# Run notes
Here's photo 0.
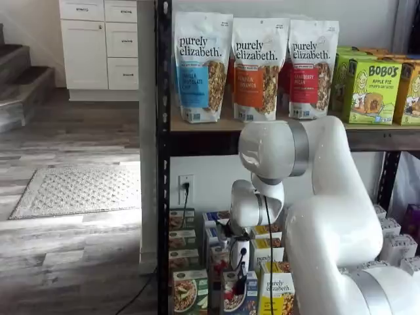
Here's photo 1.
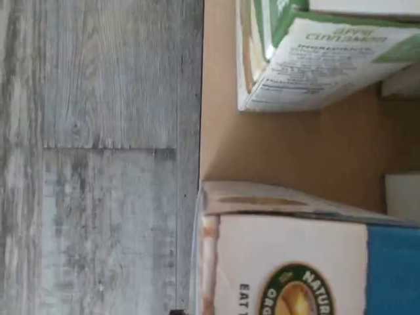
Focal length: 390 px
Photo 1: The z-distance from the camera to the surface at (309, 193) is 12.2 in.
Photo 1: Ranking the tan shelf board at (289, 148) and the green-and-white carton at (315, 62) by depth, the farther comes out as the tan shelf board.
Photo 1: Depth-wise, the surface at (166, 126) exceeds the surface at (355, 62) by 9.4 in.
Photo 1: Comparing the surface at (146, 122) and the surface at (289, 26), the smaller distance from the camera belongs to the surface at (289, 26).
